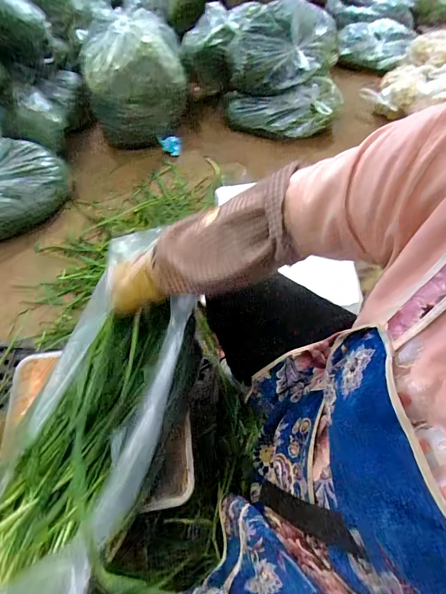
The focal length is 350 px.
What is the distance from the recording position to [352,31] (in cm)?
150.9

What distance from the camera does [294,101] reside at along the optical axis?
4.173ft

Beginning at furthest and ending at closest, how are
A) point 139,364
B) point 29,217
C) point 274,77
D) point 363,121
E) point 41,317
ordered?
point 363,121, point 274,77, point 29,217, point 41,317, point 139,364

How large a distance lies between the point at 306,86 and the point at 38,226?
3.449 feet

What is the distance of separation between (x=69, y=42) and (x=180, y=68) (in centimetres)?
54.4

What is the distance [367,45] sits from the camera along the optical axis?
4.885 feet

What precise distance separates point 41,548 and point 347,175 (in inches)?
20.45

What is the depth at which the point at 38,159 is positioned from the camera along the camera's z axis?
1114 mm

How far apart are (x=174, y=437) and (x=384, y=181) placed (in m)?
0.54

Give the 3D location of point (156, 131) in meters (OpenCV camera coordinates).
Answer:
(-0.282, -0.697, 1.455)

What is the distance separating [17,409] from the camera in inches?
25.25

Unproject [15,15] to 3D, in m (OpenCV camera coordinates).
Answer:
(-0.671, -0.913, 1.119)

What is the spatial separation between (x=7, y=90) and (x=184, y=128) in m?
0.68

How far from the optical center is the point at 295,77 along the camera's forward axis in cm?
122.1

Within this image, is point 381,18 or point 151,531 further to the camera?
point 381,18

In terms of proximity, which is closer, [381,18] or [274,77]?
[274,77]

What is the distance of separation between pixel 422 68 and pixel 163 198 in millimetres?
1148

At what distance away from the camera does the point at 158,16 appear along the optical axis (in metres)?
1.34

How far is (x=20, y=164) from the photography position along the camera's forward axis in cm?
108.6

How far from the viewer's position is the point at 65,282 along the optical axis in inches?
40.85

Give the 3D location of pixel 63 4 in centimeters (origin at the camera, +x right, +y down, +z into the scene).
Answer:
(-65.6, -120.1, 141.5)

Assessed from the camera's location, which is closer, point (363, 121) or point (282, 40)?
point (282, 40)

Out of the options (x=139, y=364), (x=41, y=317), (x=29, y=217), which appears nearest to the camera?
(x=139, y=364)
